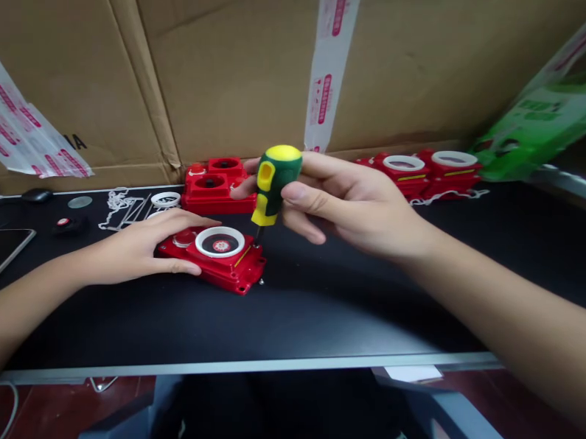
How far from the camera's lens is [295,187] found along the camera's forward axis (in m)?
0.17

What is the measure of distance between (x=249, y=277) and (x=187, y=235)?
9.6 cm

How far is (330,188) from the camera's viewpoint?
20.2cm

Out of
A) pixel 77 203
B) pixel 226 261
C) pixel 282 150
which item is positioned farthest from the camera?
pixel 77 203

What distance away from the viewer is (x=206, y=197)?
13.31 inches

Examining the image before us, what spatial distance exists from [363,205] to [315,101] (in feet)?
1.01

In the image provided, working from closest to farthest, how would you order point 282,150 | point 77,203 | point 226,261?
point 282,150 → point 226,261 → point 77,203

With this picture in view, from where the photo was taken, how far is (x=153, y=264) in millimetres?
207

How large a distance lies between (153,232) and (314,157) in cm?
17.0

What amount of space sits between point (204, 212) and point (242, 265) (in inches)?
5.96

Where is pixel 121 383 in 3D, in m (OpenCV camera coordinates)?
(-0.598, 0.796, 0.654)

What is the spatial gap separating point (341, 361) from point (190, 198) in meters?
0.31

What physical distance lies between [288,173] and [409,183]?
33.1 centimetres

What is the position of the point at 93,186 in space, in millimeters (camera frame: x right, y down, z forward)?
(-393, -94, 370)

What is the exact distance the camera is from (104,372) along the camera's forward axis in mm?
165

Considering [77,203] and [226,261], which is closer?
[226,261]

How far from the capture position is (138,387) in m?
0.67

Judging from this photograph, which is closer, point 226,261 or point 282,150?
point 282,150

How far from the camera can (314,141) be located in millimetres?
452

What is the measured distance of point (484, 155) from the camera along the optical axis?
53.3 centimetres

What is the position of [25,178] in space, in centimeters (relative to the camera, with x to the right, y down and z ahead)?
(-50.0, -11.0, 30.6)

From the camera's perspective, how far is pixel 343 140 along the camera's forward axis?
0.47m
